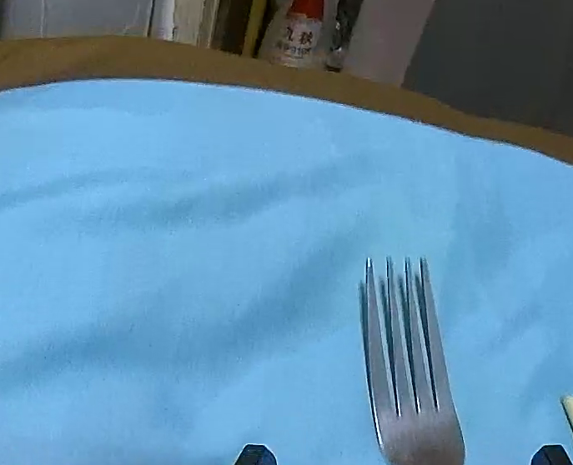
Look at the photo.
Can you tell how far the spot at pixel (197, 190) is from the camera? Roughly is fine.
159 millimetres.

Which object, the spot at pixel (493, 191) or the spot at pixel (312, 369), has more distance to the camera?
The spot at pixel (493, 191).

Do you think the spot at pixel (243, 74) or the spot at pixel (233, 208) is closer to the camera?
The spot at pixel (233, 208).

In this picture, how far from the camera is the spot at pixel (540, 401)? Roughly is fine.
138 millimetres.

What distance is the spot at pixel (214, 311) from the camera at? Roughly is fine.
138 millimetres.

